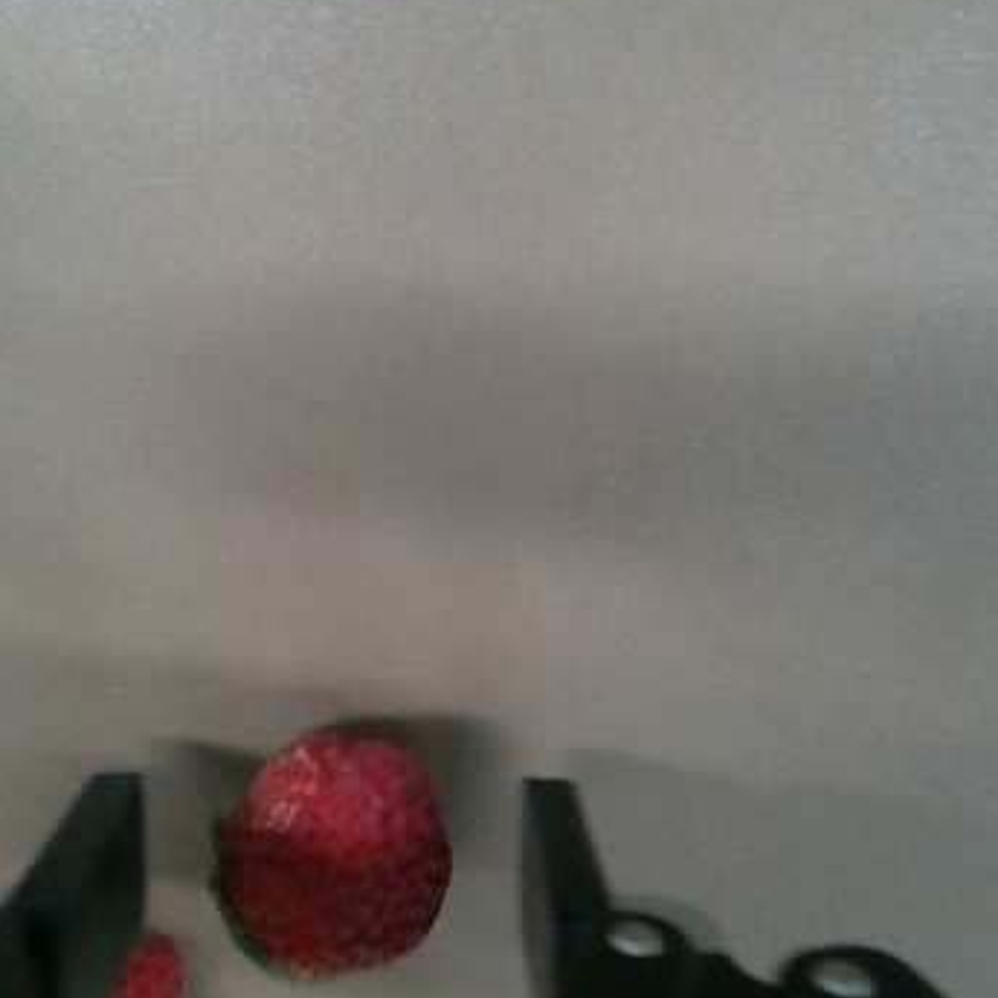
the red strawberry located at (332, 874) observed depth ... 15 centimeters
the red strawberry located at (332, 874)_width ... 3 centimeters
